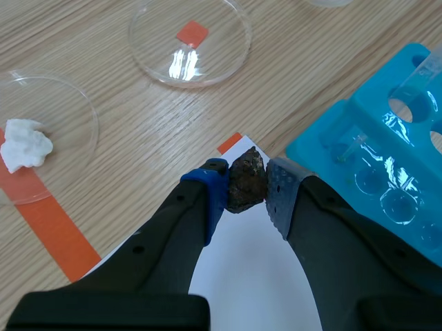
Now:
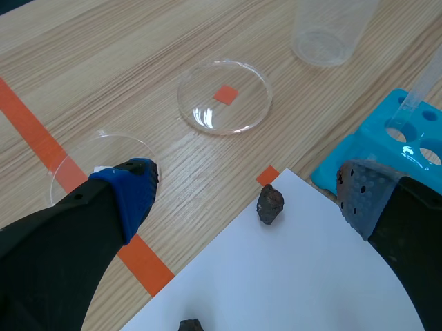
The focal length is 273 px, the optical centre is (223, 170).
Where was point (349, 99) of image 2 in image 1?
[347, 54]
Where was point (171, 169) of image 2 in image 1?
[113, 127]
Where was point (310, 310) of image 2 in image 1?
[262, 313]
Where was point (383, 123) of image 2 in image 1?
[387, 92]
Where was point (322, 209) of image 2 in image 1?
hidden
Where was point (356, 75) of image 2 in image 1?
[360, 22]
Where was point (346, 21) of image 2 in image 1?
out of view
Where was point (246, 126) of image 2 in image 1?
[214, 79]
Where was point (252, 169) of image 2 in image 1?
[214, 136]
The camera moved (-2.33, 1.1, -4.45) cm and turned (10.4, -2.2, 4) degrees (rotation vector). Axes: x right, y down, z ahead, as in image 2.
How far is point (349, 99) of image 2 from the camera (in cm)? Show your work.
Match in image 1: (347, 54)
Lens distortion: small
Corrected for the turn = (347, 54) rotated by (-10.4, 2.2, -4) degrees = (346, 99)
Parallax in x = 346 - 349 = -3 px, too small to triangulate
Estimated depth: about 26.4 cm
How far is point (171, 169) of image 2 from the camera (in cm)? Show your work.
Match in image 1: (113, 127)
Lens distortion: small
Corrected for the turn = (113, 127) rotated by (-10.4, 2.2, -4) degrees = (125, 184)
Parallax in x = 125 - 171 = -46 px
Pixels from centre = 125 - 223 = -98 px
Depth = (focal length * move right - pixels from centre * move ahead) / parallax = (273 * (-2.33) - (-98) * (-4.45)) / (-46) = (-636.09 - 436.1) / (-46) = -1072.19 / (-46) = 23.3 cm
